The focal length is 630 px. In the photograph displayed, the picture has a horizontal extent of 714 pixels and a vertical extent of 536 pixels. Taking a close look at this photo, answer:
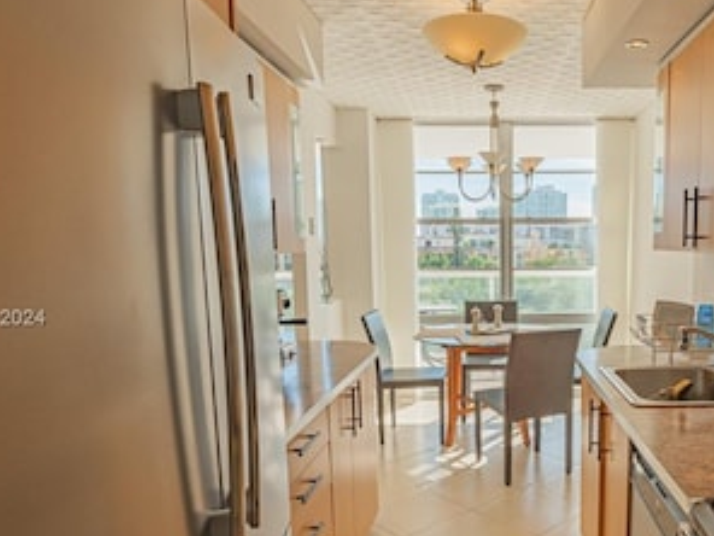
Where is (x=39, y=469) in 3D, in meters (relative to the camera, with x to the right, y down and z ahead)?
(-0.32, 0.21, 0.74)

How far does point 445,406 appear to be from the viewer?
4391mm

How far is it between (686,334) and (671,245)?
50 centimetres

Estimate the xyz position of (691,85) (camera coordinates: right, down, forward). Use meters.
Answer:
(1.31, -0.72, 2.31)

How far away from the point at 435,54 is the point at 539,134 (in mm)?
2219

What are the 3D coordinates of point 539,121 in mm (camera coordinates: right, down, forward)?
(1688, -1335, 5670)

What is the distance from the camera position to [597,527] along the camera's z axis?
207cm

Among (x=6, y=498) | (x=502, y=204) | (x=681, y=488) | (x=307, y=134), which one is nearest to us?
(x=6, y=498)

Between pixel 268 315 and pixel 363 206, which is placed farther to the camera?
pixel 363 206

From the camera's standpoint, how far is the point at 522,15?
10.3ft

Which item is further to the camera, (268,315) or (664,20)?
(664,20)

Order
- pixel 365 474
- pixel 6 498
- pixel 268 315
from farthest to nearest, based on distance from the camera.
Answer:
pixel 365 474 → pixel 268 315 → pixel 6 498

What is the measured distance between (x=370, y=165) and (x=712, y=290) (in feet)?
11.0

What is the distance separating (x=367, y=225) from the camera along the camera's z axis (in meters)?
5.54

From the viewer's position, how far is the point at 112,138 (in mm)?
883

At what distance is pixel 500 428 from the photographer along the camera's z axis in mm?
4664

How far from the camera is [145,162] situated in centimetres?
95

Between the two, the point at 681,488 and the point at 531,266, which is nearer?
the point at 681,488

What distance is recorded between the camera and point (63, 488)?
0.77 meters

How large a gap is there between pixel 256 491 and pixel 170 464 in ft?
0.59

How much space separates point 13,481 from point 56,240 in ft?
0.82

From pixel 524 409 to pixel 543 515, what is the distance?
2.05 ft

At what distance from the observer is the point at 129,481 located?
88 cm
